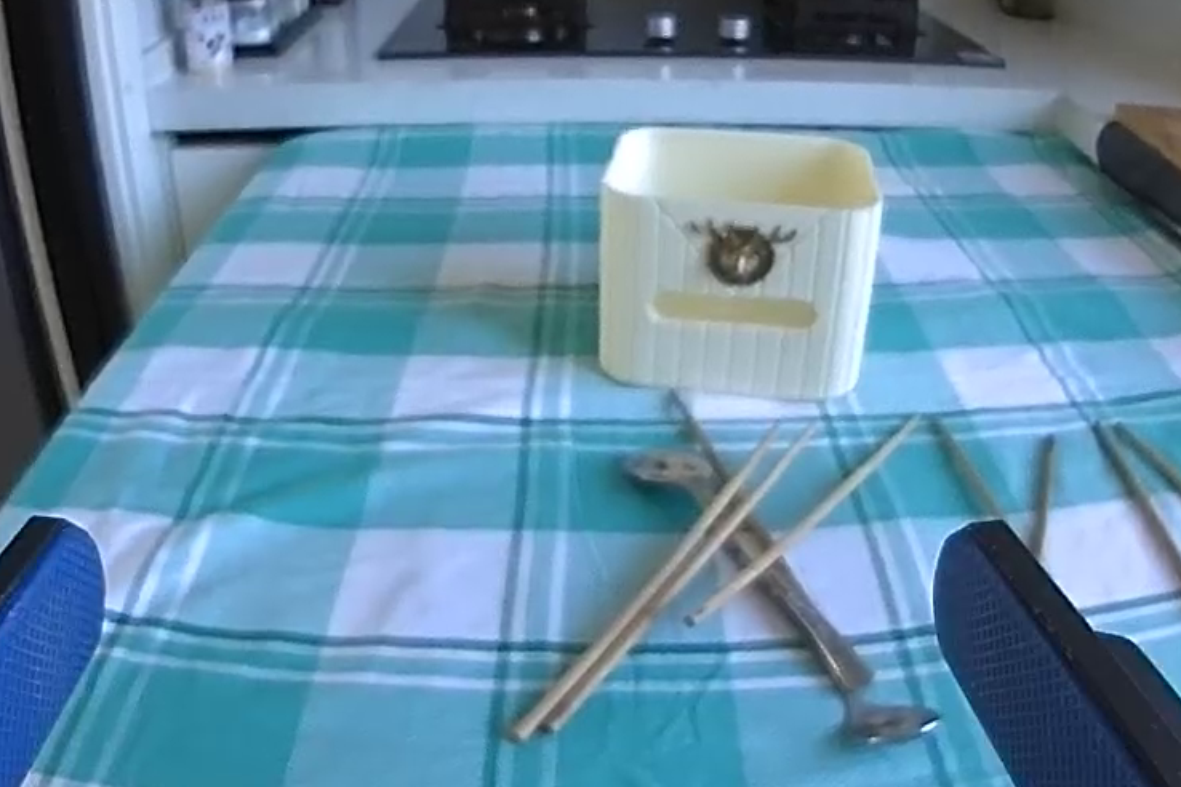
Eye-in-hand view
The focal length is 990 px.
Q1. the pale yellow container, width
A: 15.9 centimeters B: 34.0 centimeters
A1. A

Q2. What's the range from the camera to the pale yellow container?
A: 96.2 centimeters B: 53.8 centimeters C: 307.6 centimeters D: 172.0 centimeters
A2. B

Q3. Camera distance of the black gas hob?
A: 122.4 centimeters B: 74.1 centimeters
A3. A

